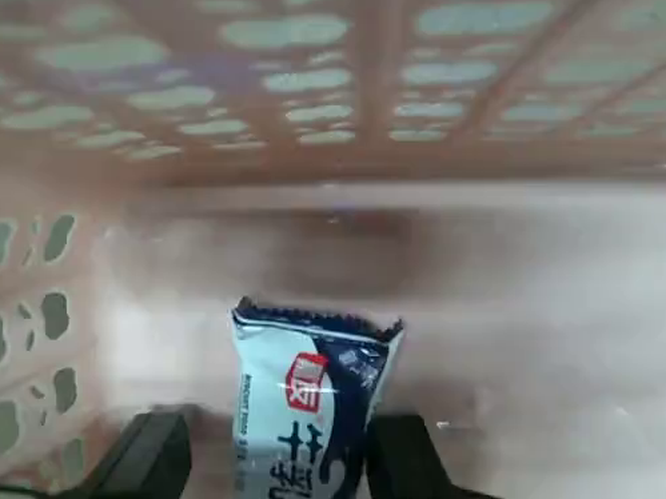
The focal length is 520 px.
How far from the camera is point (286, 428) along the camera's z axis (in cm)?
14.2

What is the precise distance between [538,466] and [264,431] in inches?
3.44

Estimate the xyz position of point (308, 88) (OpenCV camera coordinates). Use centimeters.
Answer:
(-0.4, -2.5, 8.1)

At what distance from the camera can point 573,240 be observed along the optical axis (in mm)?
151

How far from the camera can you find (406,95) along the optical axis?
3.42 inches

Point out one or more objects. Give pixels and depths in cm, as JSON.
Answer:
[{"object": "squarish pink lattice-sided plastic basket", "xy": [7, 332], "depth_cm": 12.3}]

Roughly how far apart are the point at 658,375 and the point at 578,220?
0.177 feet

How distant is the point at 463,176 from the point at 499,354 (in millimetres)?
55

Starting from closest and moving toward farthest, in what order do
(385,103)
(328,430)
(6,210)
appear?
1. (385,103)
2. (6,210)
3. (328,430)

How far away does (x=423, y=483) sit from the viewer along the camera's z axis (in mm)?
106

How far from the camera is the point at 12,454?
0.410 feet

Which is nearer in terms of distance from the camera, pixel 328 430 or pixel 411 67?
pixel 411 67

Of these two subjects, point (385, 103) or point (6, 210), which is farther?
point (6, 210)

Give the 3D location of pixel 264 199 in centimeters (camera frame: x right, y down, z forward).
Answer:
(-2.0, -1.5, 15.3)

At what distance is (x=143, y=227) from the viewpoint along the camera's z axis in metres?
0.15

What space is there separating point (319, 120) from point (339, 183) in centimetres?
4.8

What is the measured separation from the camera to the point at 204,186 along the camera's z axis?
153mm

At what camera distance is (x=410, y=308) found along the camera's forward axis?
15.6cm
